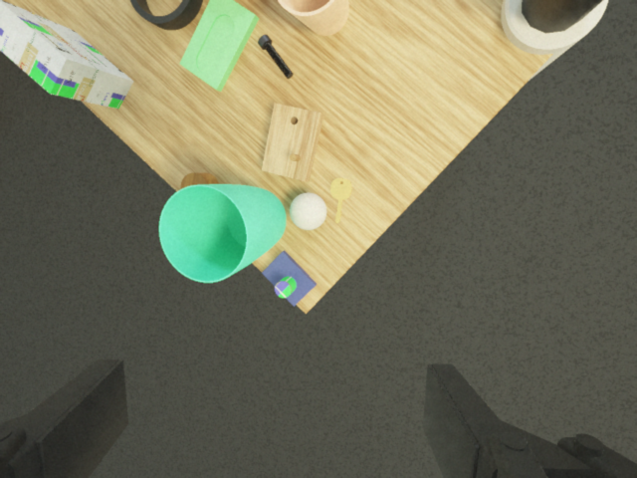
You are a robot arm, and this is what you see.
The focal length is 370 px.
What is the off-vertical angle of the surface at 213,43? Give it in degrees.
90 degrees
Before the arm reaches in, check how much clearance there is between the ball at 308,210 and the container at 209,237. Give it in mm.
12 millimeters
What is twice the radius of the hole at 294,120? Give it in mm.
9 millimeters
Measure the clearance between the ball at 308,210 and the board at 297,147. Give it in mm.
13 millimeters
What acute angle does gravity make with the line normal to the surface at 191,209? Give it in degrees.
88 degrees
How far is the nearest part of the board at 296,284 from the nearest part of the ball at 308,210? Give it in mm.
45 millimeters
